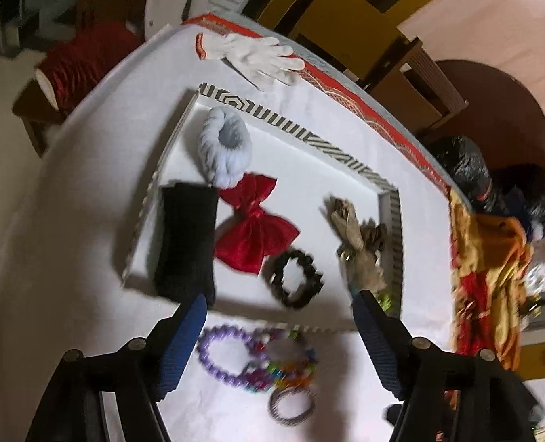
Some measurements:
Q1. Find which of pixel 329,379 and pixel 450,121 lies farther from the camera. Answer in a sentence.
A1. Pixel 450,121 sits farther back.

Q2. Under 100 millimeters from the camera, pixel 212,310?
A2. Nope.

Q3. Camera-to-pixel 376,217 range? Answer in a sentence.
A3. Pixel 376,217 sits about 374 millimeters away.

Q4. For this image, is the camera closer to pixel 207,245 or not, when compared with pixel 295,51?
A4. Yep.

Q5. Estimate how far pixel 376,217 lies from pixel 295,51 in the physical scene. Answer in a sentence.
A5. I get 364 millimeters.

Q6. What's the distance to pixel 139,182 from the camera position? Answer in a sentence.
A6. I'd say 216 millimeters.

